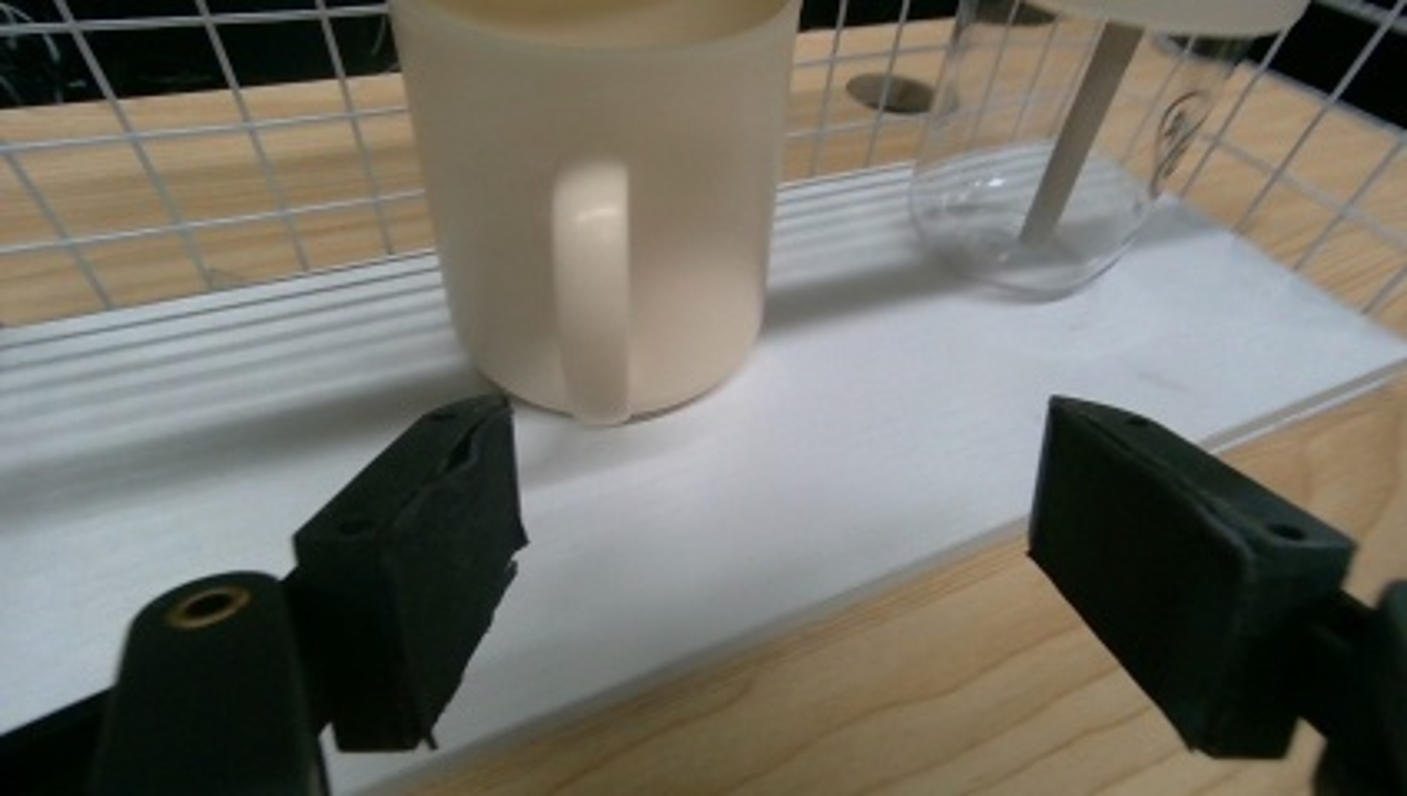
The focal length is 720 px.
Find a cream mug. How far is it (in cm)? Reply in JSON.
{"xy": [592, 184], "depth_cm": 11.6}
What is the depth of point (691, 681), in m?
0.156
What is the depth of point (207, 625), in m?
0.060
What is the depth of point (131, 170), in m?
0.272
